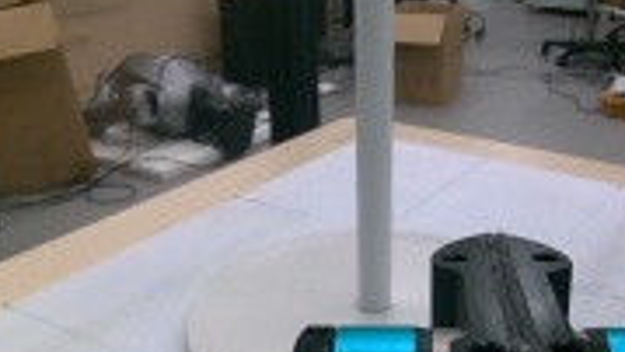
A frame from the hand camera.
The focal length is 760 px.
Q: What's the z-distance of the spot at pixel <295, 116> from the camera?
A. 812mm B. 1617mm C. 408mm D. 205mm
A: B.
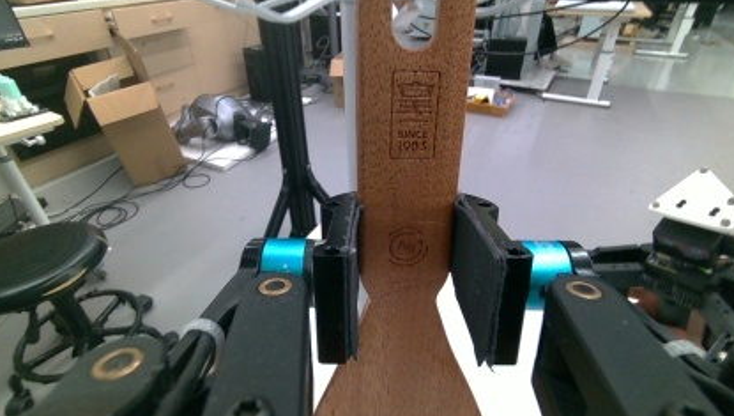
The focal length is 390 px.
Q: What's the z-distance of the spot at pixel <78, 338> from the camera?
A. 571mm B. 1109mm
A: B.
